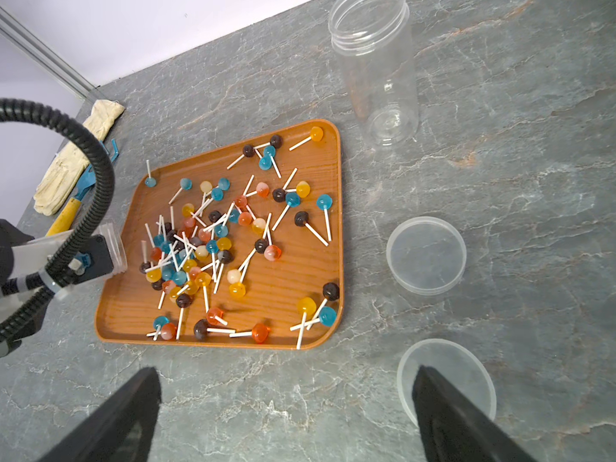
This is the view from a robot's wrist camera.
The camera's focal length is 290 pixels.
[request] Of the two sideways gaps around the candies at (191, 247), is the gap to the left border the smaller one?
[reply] Yes.
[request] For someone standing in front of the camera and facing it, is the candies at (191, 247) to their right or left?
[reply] Right.
